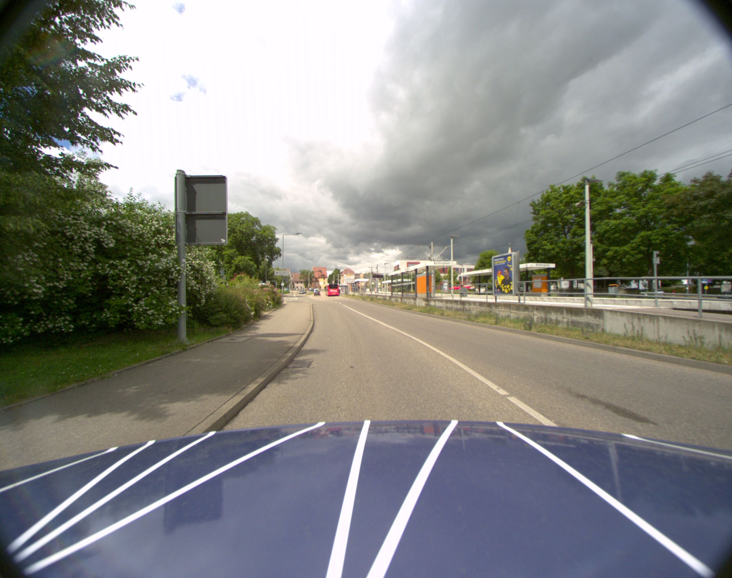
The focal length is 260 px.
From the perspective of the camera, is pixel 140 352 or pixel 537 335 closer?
pixel 140 352

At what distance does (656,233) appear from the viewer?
67.1 feet

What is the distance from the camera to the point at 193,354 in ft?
20.9

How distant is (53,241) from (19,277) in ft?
3.85

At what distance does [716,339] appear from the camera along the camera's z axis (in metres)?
5.16

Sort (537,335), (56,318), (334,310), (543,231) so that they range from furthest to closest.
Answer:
1. (543,231)
2. (334,310)
3. (537,335)
4. (56,318)

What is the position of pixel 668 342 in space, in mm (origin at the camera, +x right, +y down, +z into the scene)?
(6901, 1226, 5820)

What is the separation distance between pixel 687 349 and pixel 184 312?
11.8 metres

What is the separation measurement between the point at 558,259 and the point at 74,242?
37569mm

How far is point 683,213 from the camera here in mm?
17812

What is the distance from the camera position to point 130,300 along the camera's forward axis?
21.9ft

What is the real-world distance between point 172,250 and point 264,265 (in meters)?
64.2

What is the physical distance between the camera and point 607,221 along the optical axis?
22.7 metres

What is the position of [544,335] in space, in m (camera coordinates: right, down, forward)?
(5.39, 1.41, 7.76)

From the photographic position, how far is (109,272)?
6.77 metres

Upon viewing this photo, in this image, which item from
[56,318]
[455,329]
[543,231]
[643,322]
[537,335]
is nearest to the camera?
[56,318]

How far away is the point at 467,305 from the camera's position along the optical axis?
13952 mm

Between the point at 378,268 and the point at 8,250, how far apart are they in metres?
57.4

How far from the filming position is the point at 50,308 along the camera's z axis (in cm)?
575

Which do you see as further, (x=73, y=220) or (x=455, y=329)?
(x=455, y=329)

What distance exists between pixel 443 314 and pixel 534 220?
24.3m

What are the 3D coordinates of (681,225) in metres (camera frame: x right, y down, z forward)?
(25.05, -4.98, 20.33)

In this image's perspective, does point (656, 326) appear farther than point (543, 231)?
No
